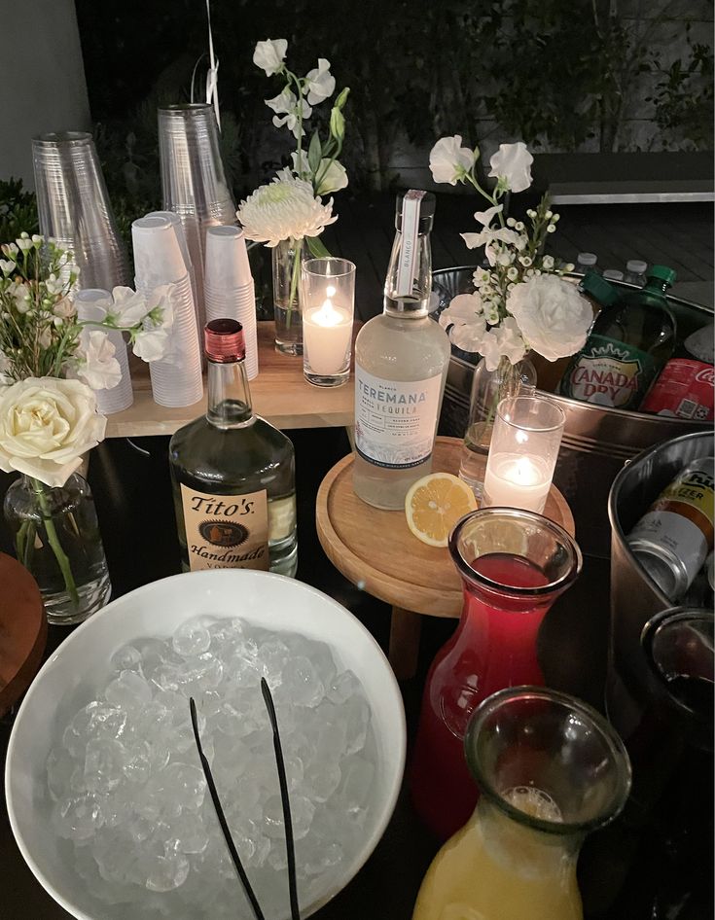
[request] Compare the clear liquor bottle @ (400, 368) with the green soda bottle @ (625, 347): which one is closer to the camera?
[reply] clear liquor bottle
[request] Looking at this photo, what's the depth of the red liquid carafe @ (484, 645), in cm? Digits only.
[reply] 67.0
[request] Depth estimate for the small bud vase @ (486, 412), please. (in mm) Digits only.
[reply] 894
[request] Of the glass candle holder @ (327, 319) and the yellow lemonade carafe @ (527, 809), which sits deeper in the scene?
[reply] glass candle holder
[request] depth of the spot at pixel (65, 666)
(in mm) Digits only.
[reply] 699
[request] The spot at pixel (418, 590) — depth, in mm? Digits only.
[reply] 768
